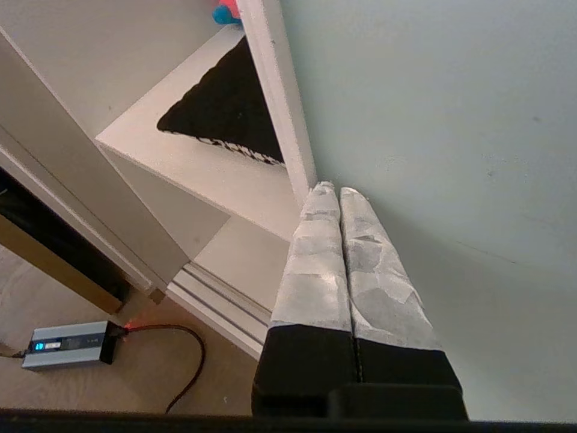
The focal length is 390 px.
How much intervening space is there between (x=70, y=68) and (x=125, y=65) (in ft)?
0.319

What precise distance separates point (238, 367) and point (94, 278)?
464 mm

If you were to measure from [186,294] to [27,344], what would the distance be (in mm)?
485

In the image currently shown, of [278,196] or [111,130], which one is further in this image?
[111,130]

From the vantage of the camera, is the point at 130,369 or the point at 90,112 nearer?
the point at 90,112

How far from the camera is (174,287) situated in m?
1.028

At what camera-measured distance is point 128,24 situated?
0.657 m

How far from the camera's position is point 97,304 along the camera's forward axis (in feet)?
3.338

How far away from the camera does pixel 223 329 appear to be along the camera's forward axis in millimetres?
943

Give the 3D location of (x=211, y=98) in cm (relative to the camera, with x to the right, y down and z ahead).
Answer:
(-10.9, -16.9, 55.3)

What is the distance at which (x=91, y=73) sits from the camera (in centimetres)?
64.6

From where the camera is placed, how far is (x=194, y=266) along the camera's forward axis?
1.051 meters

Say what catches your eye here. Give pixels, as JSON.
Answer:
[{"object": "door panel", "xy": [485, 150]}, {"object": "edge strip", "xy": [280, 90]}]

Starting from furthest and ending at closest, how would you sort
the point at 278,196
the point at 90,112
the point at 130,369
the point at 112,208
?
1. the point at 130,369
2. the point at 112,208
3. the point at 90,112
4. the point at 278,196

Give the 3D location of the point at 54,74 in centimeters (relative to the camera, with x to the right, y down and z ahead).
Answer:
(-36.0, -21.9, 60.0)

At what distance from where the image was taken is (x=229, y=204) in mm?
539

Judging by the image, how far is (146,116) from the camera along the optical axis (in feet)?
2.276

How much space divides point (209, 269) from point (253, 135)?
59.6 centimetres
